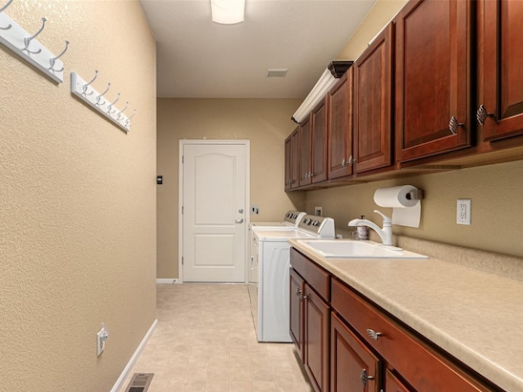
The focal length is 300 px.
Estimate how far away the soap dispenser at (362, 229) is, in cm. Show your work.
Edges: (362, 215), (362, 240)
Physical size ≈ 19.3 cm
Size in the image = 240 − 215 = 25 px
Distance = focal length × physical size ÷ size in the image = 300 × 19.3 ÷ 25 = 231.6 cm
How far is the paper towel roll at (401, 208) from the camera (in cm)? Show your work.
Edges: (373, 198), (422, 198)
Physical size ≈ 28.8 cm
Size in the image = 422 − 373 = 49 px
Distance = focal length × physical size ÷ size in the image = 300 × 28.8 ÷ 49 = 176.3 cm
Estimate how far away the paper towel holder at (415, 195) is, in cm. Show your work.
Edges: (405, 195), (422, 194)
Physical size ≈ 9.9 cm
Size in the image = √((422 − 405)² + (195 − 194)²) = 17 px
Distance = focal length × physical size ÷ size in the image = 300 × 9.9 ÷ 17 = 174.7 cm
